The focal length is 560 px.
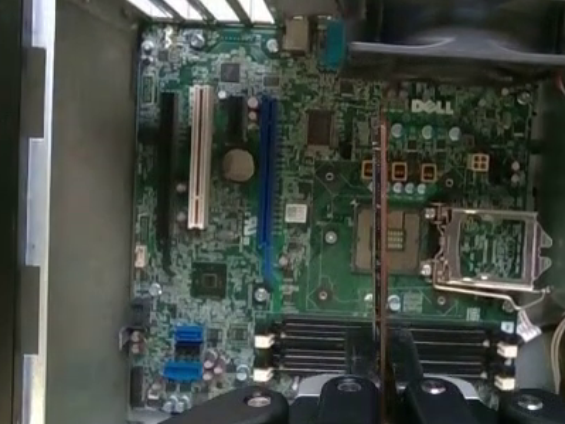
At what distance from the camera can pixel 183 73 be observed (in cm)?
34.7

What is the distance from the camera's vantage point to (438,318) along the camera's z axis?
0.35m

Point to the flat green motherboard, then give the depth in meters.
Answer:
(326,254), 0.353 meters

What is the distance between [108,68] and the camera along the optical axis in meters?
0.31

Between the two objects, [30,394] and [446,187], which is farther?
[446,187]

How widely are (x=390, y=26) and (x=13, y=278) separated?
0.532 feet

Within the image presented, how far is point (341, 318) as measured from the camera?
0.36 meters

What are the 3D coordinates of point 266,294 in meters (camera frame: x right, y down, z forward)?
(-0.009, 0.051, 0.358)

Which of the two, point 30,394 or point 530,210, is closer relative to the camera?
point 30,394

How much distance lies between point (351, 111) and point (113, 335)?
196 millimetres

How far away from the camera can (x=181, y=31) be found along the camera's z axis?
34.4cm

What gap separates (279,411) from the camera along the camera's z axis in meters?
0.11

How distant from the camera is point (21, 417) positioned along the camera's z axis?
0.21 metres

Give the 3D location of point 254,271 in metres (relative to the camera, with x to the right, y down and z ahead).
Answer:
(-0.017, 0.037, 0.358)

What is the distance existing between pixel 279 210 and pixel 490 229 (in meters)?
0.13

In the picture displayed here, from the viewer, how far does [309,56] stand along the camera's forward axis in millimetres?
339

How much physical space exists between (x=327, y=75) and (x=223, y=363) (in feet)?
0.63

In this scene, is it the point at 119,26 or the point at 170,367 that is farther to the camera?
the point at 170,367
